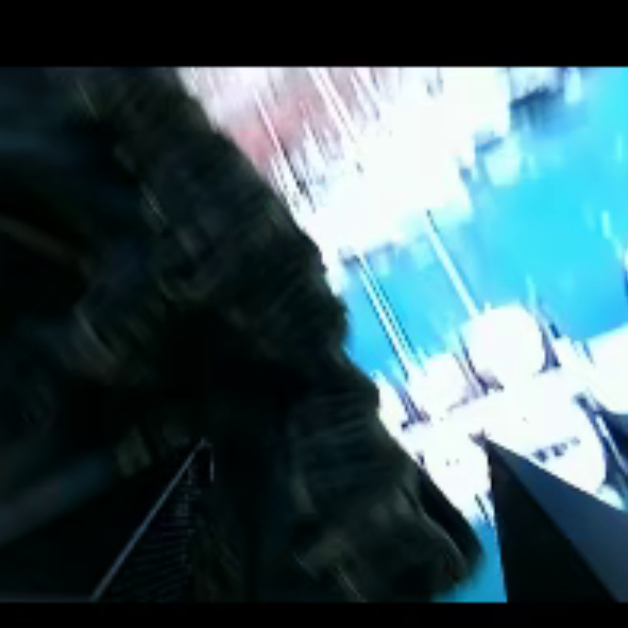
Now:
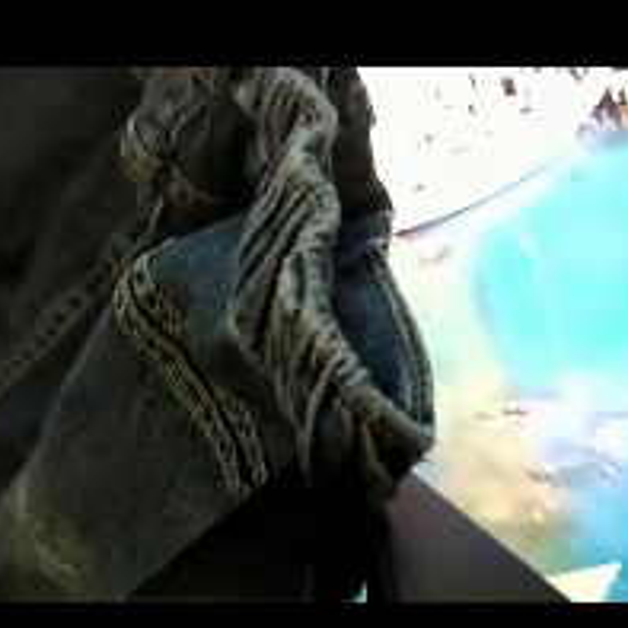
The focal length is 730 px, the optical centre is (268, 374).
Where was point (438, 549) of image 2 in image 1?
on the gripper
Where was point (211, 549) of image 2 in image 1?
on the gripper
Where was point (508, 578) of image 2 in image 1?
on the gripper
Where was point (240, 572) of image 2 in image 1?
on the gripper
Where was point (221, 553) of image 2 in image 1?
on the gripper
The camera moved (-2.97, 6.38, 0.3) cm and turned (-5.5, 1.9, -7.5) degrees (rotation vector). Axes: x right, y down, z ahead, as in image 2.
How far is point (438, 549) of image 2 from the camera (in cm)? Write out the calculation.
Same point in image 1: it moves with the camera, so can't triangulate
Depth ≈ 10.9 cm
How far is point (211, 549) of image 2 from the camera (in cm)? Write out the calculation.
Same point in image 1: it moves with the camera, so can't triangulate
Depth ≈ 11.0 cm
